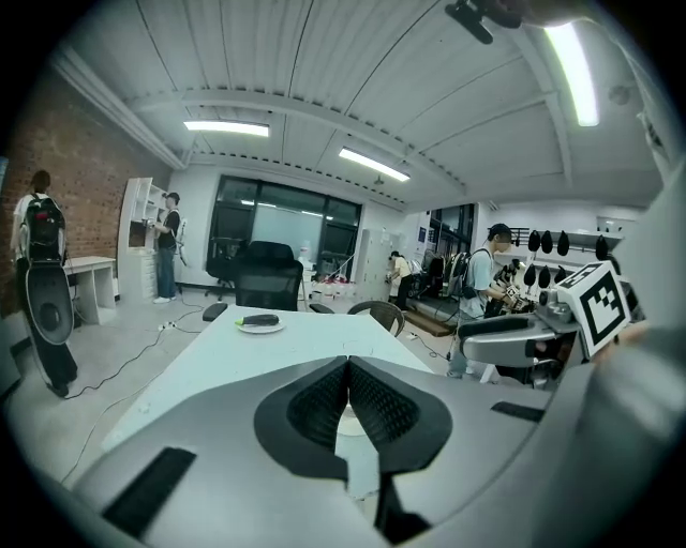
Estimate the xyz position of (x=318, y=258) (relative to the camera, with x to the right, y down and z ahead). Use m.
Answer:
(-0.668, -0.439, 3.946)

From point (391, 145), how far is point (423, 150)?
556 mm

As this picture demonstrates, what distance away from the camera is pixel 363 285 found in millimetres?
3714

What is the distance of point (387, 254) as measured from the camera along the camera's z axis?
3784 mm

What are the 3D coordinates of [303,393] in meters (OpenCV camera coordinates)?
(-0.021, 0.059, 0.070)

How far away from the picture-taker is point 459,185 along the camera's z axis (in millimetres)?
2463

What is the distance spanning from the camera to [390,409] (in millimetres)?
68

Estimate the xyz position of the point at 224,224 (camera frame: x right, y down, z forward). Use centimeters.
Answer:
(-271.6, -116.9, 304.5)

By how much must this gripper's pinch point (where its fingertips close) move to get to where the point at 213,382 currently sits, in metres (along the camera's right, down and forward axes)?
(-0.288, 0.173, 0.139)

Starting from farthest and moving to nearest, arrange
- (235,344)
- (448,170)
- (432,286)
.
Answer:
(432,286) → (448,170) → (235,344)

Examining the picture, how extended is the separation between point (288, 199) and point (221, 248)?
1915 millimetres

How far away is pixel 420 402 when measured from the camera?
0.198 ft

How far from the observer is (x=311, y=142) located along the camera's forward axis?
7.249 ft

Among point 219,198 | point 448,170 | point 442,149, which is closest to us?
point 442,149

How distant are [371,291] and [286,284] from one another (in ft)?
9.449

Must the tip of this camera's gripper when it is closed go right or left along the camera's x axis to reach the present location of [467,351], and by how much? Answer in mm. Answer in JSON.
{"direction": "right", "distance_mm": 119}

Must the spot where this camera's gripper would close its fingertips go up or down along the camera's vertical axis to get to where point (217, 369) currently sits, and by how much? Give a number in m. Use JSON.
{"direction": "down", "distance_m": 0.166}

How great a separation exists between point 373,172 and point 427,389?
3.631 meters

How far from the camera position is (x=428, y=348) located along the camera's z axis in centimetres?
206.7

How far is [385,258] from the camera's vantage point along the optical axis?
3.784 m

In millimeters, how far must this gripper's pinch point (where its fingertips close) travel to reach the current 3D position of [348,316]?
722

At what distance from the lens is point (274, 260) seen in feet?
3.566

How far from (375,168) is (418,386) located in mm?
2742

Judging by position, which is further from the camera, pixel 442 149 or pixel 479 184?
pixel 479 184

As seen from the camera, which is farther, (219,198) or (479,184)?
(219,198)

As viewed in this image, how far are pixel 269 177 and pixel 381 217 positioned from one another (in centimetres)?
286.5

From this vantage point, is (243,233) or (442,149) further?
(243,233)
